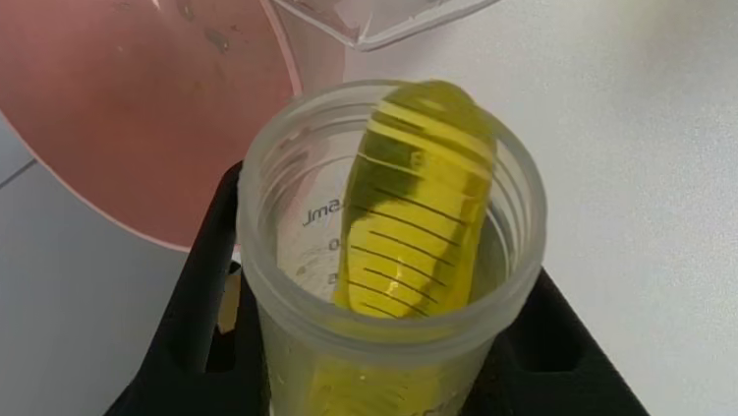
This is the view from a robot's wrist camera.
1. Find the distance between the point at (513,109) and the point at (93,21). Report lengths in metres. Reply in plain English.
Estimated: 0.167 m.
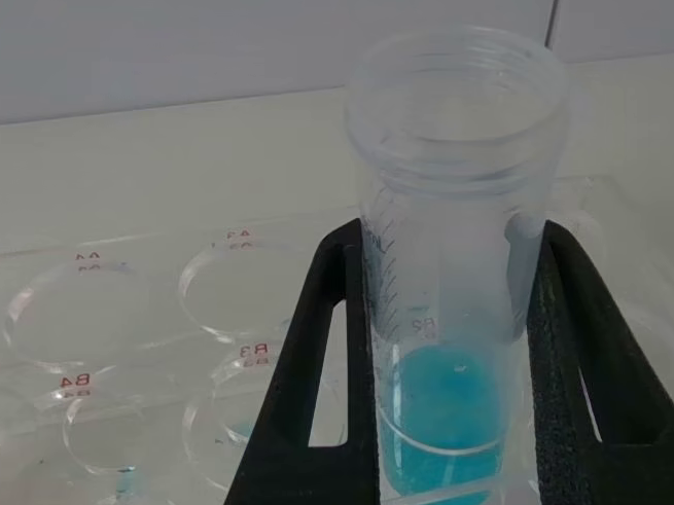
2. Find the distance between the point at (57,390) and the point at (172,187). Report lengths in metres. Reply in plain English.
Estimated: 0.105 m.
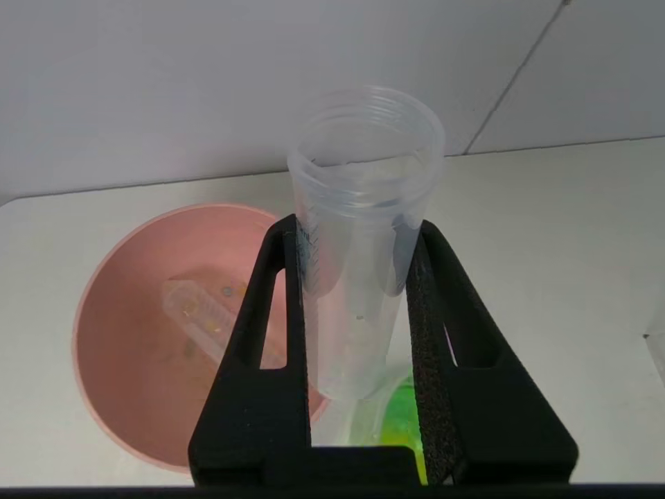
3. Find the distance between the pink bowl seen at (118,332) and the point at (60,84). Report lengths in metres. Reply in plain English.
Estimated: 0.146 m.
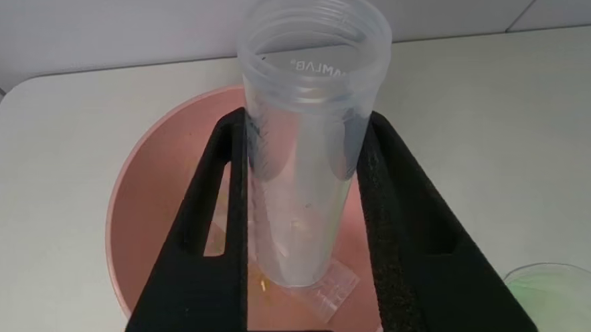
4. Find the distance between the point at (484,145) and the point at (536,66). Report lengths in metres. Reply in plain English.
Estimated: 0.086 m.
